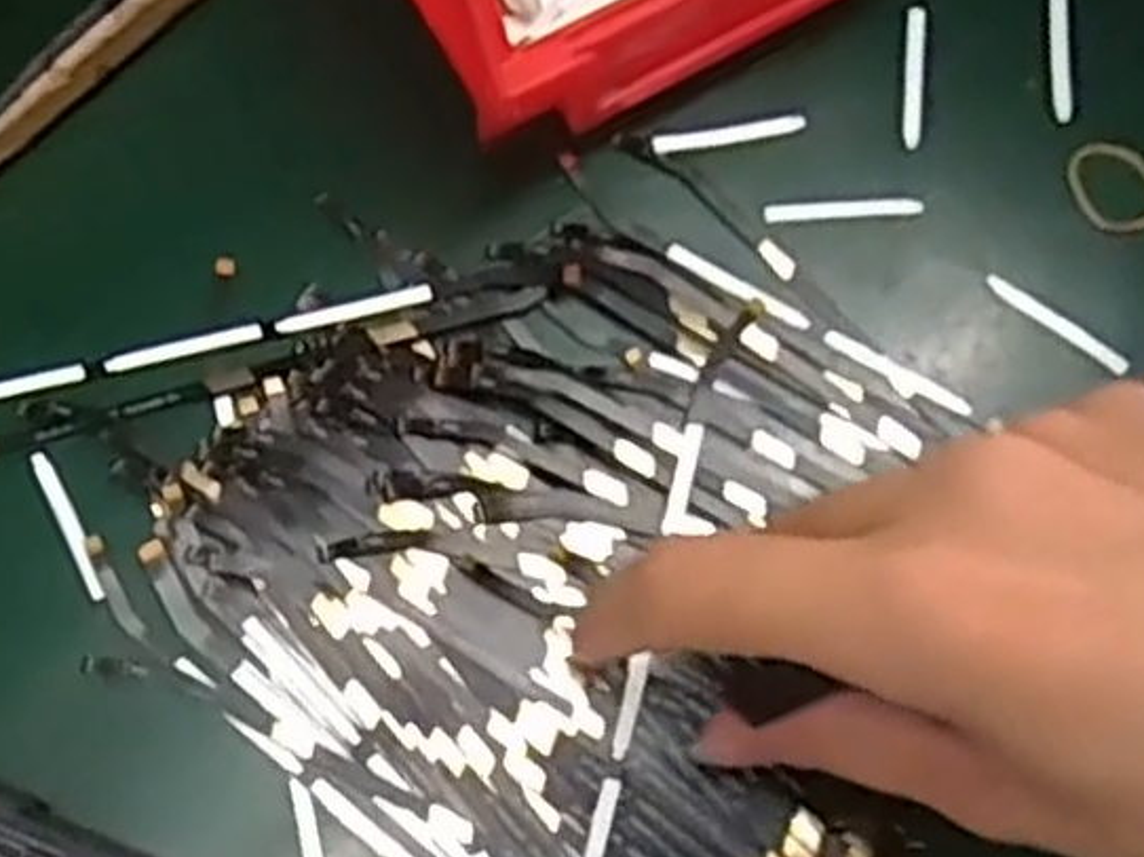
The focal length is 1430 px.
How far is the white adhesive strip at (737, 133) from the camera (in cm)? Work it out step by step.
Edge pixels: (651, 146), (806, 124)
Physical size ≈ 3.3 cm
Size in pixels = √((806 − 651)² + (146 − 124)²) = 157 px
Depth = focal length × physical size / size in pixels = 1430 × 3.3 / 157 = 30.1 cm
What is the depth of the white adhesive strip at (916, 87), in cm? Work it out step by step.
Edge pixels: (917, 4), (909, 152)
Physical size ≈ 3.1 cm
Size in pixels = √((917 − 909)² + (152 − 4)²) = 148 px
Depth = focal length × physical size / size in pixels = 1430 × 3.1 / 148 = 30.0 cm
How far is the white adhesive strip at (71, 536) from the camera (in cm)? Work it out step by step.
Edge pixels: (37, 450), (106, 600)
Physical size ≈ 3.2 cm
Size in pixels = √((106 − 37)² + (600 − 450)²) = 165 px
Depth = focal length × physical size / size in pixels = 1430 × 3.2 / 165 = 27.7 cm
